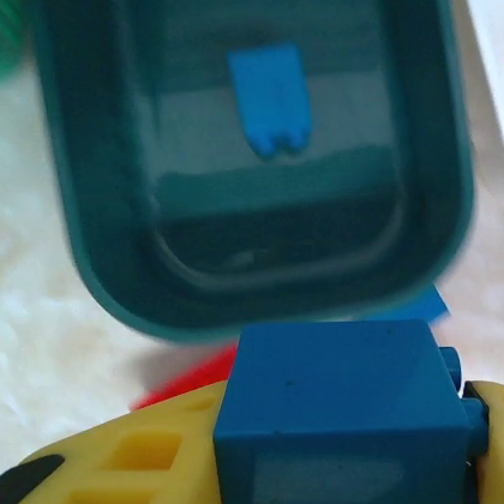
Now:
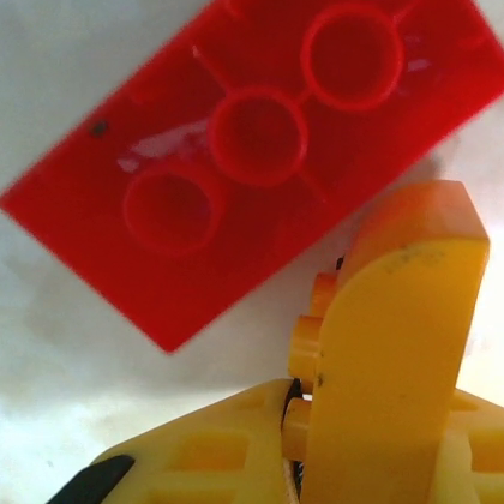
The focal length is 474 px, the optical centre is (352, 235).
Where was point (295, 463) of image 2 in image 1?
on the gripper
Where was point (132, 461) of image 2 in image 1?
on the gripper
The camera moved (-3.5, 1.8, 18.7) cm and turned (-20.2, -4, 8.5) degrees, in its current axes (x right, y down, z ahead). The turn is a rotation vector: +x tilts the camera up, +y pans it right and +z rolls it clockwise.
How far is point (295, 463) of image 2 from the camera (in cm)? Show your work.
Same point in image 1: it moves with the camera, so can't triangulate
Estimated depth ≈ 7.1 cm
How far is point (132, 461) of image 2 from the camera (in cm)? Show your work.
Same point in image 1: it moves with the camera, so can't triangulate
Estimated depth ≈ 6.2 cm
